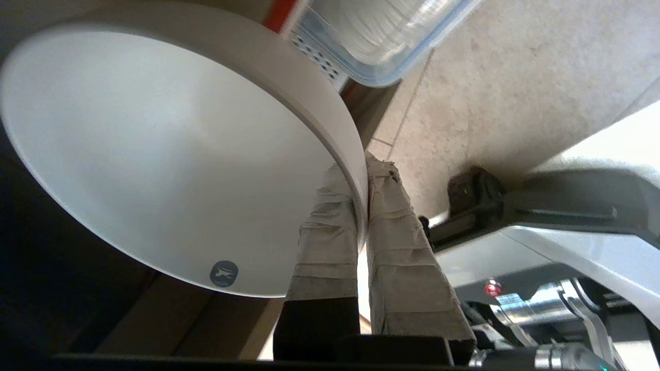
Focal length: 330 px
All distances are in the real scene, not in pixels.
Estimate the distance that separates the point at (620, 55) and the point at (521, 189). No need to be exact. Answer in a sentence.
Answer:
The straight-line distance between the point at (620, 55) and the point at (521, 189) is 302 mm.
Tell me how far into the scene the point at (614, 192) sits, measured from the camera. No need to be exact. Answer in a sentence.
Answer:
The point at (614, 192) appears at a camera distance of 644 mm.
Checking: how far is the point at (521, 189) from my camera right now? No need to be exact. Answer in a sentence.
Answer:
Looking through the camera, the point at (521, 189) is about 727 mm away.
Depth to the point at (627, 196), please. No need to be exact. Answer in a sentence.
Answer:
The estimated depth of the point at (627, 196) from the camera is 629 mm.
